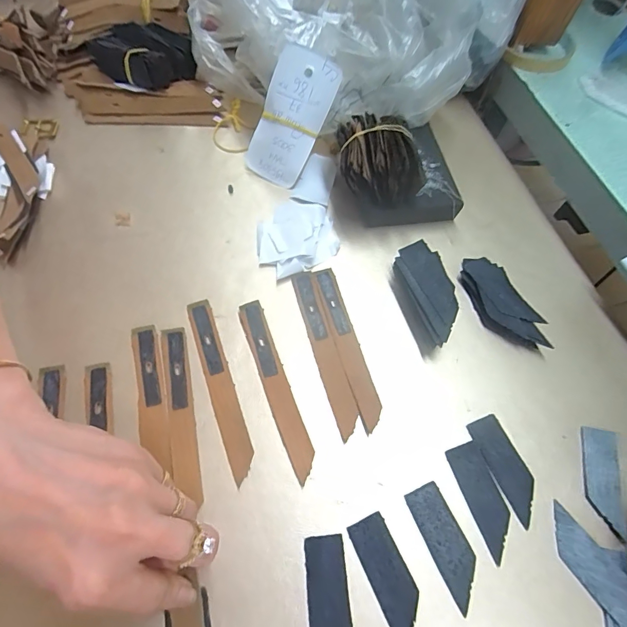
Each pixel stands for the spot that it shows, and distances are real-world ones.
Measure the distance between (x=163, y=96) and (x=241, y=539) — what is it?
14.99 inches

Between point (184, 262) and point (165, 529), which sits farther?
point (184, 262)

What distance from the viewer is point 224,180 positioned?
0.361 meters

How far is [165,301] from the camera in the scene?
30.1 centimetres

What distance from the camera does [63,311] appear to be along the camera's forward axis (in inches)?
11.53

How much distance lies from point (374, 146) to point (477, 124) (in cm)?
16.5

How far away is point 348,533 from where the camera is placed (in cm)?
24.4

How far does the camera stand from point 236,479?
0.829ft

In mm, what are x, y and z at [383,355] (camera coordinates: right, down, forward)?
(50, 30, 297)

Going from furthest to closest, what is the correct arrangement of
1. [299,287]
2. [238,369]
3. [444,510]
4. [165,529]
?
[299,287] > [238,369] > [444,510] > [165,529]

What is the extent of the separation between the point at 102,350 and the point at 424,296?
8.97 inches

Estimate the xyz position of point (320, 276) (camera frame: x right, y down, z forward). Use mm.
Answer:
(5, -29, 320)

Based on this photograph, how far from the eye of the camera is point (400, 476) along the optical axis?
260 mm

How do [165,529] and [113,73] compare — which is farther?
[113,73]

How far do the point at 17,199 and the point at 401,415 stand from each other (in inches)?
13.13

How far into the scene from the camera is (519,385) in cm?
29.2

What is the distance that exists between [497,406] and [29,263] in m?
0.356

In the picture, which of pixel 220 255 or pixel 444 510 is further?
pixel 220 255

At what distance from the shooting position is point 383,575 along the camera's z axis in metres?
0.234

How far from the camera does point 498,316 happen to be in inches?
11.99

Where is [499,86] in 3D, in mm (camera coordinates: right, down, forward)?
(188, -230, 418)

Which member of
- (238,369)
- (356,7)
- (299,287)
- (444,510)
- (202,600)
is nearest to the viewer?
(202,600)

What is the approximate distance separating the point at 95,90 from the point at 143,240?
0.172 m
